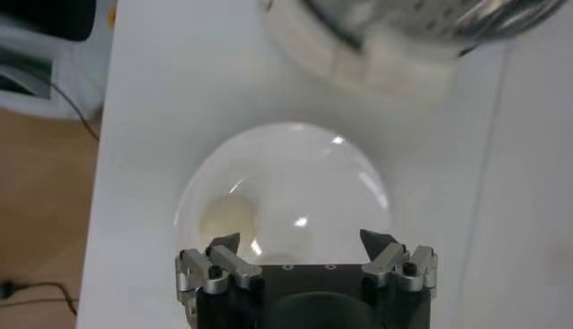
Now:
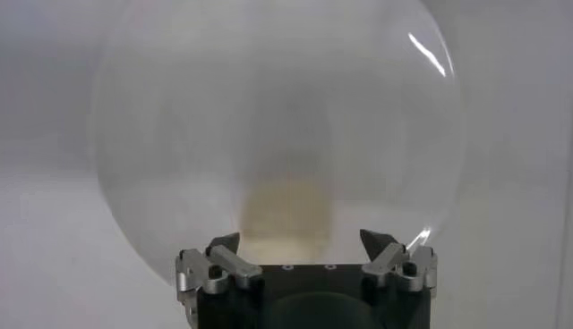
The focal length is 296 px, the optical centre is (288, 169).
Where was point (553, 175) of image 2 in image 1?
[454, 265]
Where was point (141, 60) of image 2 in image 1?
[206, 186]
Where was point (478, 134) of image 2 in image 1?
[405, 236]
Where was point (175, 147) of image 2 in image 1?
[217, 233]
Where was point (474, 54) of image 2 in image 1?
[407, 187]
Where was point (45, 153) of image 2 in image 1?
[142, 230]
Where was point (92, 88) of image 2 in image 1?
[174, 196]
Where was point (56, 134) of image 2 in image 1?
[150, 220]
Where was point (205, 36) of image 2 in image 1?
[243, 172]
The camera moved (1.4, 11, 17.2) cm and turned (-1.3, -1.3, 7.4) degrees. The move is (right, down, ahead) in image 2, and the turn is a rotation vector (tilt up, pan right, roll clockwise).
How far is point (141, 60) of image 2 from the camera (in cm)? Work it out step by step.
Match in image 1: (206, 186)
Lens distortion: small
With the camera's turn undone = (206, 186) rotated by (1.3, 1.3, -7.4) degrees = (216, 189)
Shift in y = 189 - 60 = 129 px
Pixels from centre = 189 - 169 = 20 px
Depth = (focal length × move down - pixels from centre × move ahead) / shift = (296 × 11 - 20 × 17.2) / 129 = (3256 - 344) / 129 = 2912 / 129 = 22.6 cm
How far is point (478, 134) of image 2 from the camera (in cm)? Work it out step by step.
Match in image 1: (405, 236)
Lens distortion: small
With the camera's turn undone = (405, 236) rotated by (1.3, 1.3, -7.4) degrees = (420, 213)
Shift in y = 213 - 134 = 79 px
Pixels from centre = 213 - 169 = 44 px
Depth = (focal length × move down - pixels from centre × move ahead) / shift = (296 × 11 - 44 × 17.2) / 79 = (3256 - 756.8) / 79 = 2499.2 / 79 = 31.6 cm
